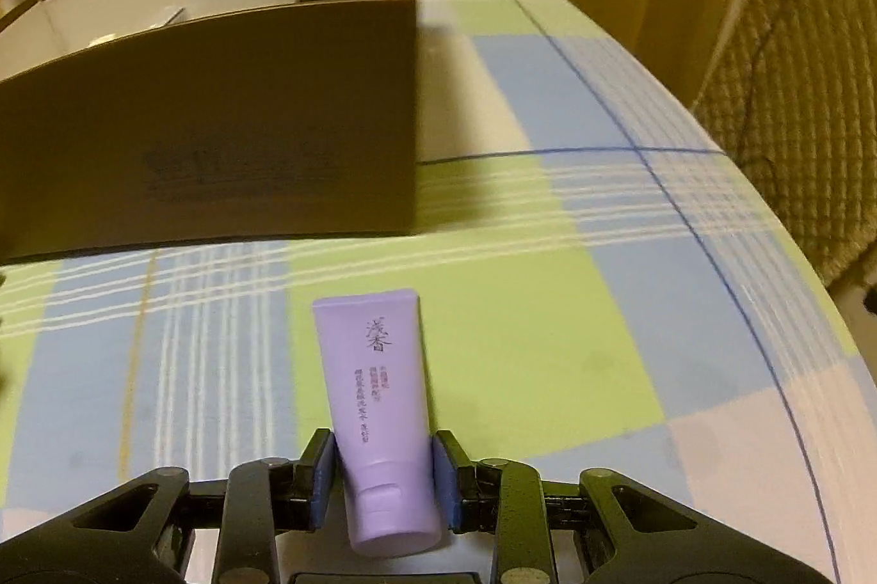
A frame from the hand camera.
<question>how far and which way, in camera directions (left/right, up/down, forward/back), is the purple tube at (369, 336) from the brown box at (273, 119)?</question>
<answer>3.9 centimeters to the right, 8.5 centimeters down, 1.8 centimeters back</answer>
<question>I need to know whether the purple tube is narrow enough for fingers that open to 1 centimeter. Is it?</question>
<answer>No</answer>
